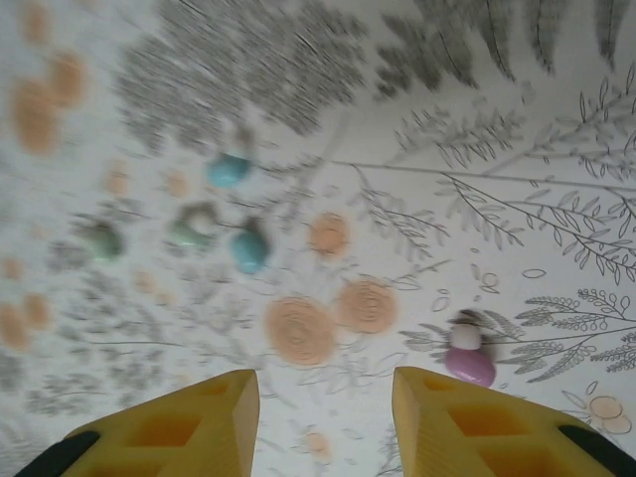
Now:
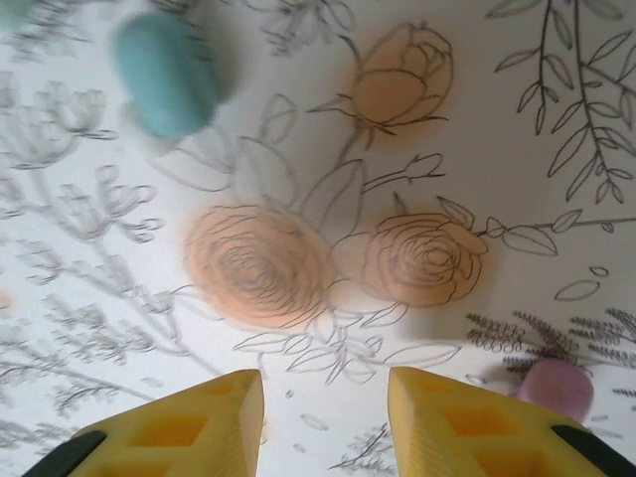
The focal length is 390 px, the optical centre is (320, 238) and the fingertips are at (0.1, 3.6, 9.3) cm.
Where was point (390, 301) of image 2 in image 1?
[361, 333]
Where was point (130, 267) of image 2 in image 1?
[243, 344]
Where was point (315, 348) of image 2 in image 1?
[337, 373]
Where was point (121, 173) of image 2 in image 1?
[236, 296]
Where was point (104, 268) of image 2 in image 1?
[232, 348]
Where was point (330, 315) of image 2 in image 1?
[337, 349]
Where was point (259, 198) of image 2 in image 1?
[290, 293]
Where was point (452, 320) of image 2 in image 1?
[394, 337]
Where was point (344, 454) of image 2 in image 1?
[379, 460]
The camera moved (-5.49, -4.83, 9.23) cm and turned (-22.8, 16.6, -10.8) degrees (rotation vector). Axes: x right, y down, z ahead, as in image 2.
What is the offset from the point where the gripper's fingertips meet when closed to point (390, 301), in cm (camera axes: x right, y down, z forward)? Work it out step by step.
Match in image 1: (361, 333)
Lens distortion: small
With the camera's turn undone = (361, 333) rotated by (22.8, -16.6, 10.8) degrees = (243, 171)
Disparity in x = 243 - 390 = -147 px
Pixels from centre = 243 - 320 = -77 px
Depth = (focal length × move right - pixels from centre × move ahead) / disparity = (390 × (-5.49) - (-77) × 9.23) / (-147) = (-2141.1 - (-710.71)) / (-147) = -1430.39 / (-147) = 9.7 cm
Right of the camera = (x - centre x) × depth / focal length = (390 - 320) × 9.7 / 390 = 1.7 cm
Down from the camera = (y - centre y) × depth / focal length = (301 - 238) × 9.7 / 390 = 1.6 cm
Offset = (right, down, depth) - fingertips = (1.7, 1.6, 9.7) - (0.1, 3.6, 9.3) = (1.6, -2.0, 0.4) cm
Between the fingers? maybe
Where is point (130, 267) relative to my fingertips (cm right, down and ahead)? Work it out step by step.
Match in image 1: (243, 344)
Lens distortion: small
With the camera's turn undone = (243, 344) rotated by (22.8, -16.6, 10.8) degrees = (111, 159)
Disparity in y = 159 - 267 = -108 px
Pixels from centre = 159 - 238 = -79 px
Depth = (focal length × move down - pixels from centre × move ahead) / disparity = (390 × (-4.83) - (-79) × 9.23) / (-108) = (-1883.7 - (-729.17)) / (-108) = -1154.53 / (-108) = 10.7 cm
Right of the camera = (x - centre x) × depth / focal length = (130 - 320) × 10.7 / 390 = -5.2 cm
Down from the camera = (y - centre y) × depth / focal length = (267 - 238) × 10.7 / 390 = 0.8 cm
Offset = (right, down, depth) - fingertips = (-5.2, 0.8, 10.7) - (0.1, 3.6, 9.3) = (-5.3, -2.8, 1.4) cm
Between the fingers? no
